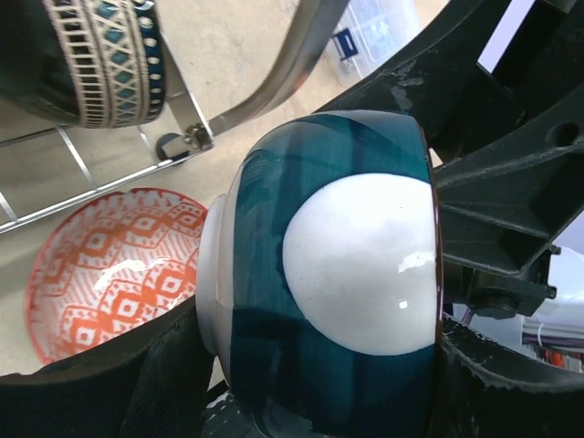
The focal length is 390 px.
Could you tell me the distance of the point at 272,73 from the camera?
0.587 ft

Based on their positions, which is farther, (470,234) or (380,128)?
(470,234)

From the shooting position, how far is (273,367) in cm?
9.3

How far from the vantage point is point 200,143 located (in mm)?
243

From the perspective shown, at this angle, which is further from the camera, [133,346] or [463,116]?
[463,116]

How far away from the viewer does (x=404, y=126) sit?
0.10 m

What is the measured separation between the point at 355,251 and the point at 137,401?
0.178 ft

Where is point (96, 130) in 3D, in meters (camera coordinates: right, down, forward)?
(-0.126, -0.057, 0.268)

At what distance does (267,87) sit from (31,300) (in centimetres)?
14.8

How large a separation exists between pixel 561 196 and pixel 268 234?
0.375 feet

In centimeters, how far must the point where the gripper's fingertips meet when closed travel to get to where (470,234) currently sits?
7.0

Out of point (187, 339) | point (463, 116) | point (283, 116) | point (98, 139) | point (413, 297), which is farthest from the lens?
point (283, 116)

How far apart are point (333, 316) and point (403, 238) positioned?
0.077 ft

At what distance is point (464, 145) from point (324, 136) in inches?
4.56

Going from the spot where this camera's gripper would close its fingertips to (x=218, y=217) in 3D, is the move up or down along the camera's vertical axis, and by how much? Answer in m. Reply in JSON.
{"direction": "up", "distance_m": 0.027}

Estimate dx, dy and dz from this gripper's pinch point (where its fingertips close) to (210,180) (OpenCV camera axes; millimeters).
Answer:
(-71, -57, 170)

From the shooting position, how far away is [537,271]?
1.217ft

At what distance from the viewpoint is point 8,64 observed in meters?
0.16

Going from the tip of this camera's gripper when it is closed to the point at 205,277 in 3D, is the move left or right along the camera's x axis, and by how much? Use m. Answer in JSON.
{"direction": "left", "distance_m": 0.031}

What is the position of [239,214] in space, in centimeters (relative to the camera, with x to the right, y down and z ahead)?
(-1.3, -0.1, 10.0)

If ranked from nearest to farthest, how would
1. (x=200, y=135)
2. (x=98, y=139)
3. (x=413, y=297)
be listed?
(x=413, y=297) → (x=200, y=135) → (x=98, y=139)

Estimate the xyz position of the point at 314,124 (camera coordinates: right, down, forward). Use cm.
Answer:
(0.6, -2.6, 10.9)

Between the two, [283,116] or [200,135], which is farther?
[283,116]

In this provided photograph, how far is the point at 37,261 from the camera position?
0.20 meters

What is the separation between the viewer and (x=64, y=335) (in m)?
0.23

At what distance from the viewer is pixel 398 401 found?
87 millimetres

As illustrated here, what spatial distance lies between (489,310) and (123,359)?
0.39 meters
